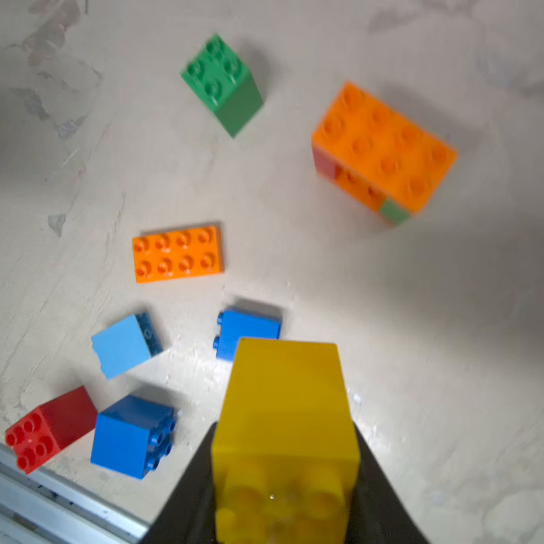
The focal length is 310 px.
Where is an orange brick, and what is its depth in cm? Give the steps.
Pixel: (178, 254)
Endpoints: (134, 260), (221, 248)
Apparent size = √((221 - 134)² + (260 - 248)²) = 88 px
Physical size ≈ 6.5 cm
Depth = focal length × physical size / apparent size = 310 × 6.5 / 88 = 22.9 cm
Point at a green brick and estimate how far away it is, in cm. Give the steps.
Pixel: (218, 76)
Endpoints: (203, 102), (246, 66)
Apparent size = √((246 - 203)² + (102 - 66)²) = 56 px
Physical size ≈ 3.3 cm
Depth = focal length × physical size / apparent size = 310 × 3.3 / 56 = 18.3 cm
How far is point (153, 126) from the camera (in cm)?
23.2
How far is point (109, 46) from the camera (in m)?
0.24
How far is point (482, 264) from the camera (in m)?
0.20
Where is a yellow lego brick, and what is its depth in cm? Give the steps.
Pixel: (284, 452)
Endpoints: (213, 441), (357, 441)
Apparent size = 357 - 213 = 144 px
Physical size ≈ 3.4 cm
Depth = focal length × physical size / apparent size = 310 × 3.4 / 144 = 7.3 cm
